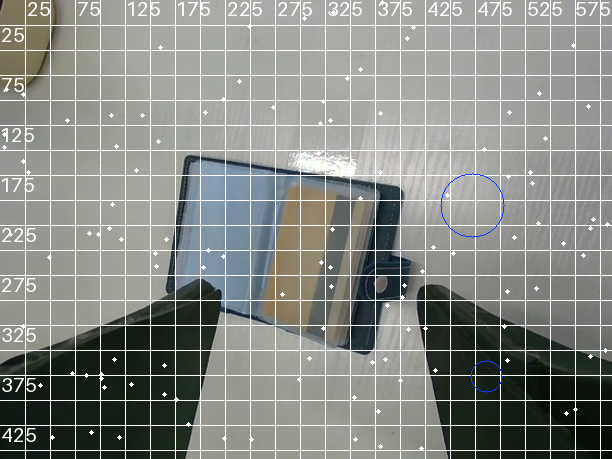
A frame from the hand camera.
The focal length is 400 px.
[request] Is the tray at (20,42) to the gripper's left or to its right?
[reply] left
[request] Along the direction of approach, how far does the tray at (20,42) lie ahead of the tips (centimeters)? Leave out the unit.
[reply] 24.5
